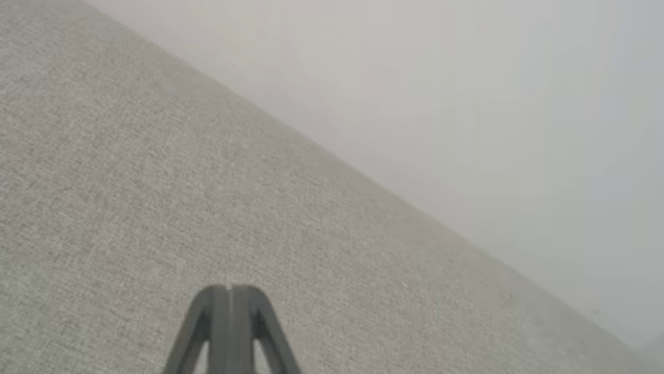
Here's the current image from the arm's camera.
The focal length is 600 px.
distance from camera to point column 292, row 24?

~23.3 in

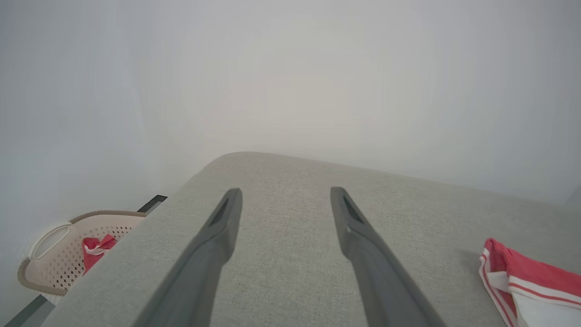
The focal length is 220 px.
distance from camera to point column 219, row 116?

~24.4 in

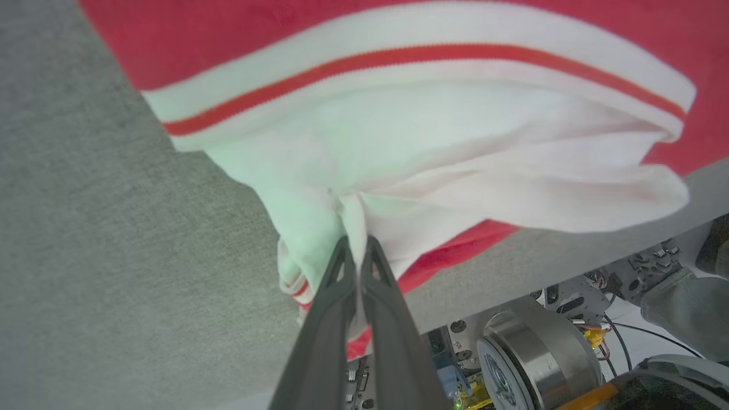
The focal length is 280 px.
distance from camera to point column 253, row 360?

~5.7 in

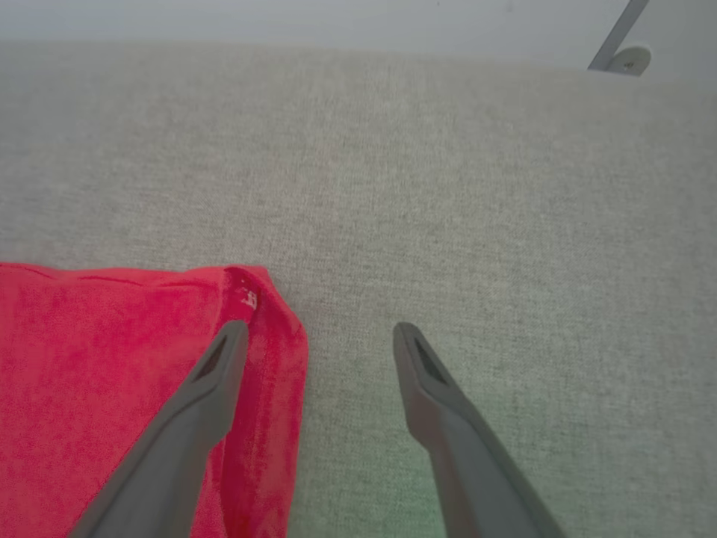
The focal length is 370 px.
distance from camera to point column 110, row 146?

~7.2 in

